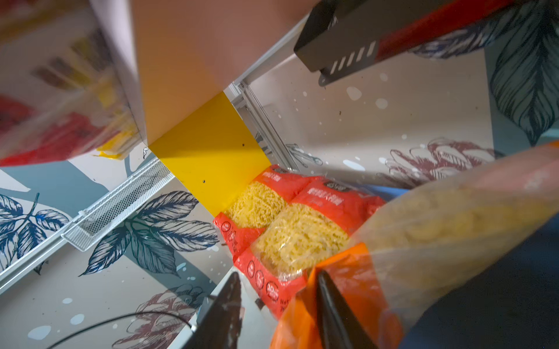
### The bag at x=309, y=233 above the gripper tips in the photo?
yes

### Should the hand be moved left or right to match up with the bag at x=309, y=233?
right

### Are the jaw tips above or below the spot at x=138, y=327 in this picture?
above

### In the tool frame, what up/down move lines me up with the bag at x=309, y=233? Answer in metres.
0.101 down

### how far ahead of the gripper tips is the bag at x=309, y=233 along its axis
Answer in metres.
0.142

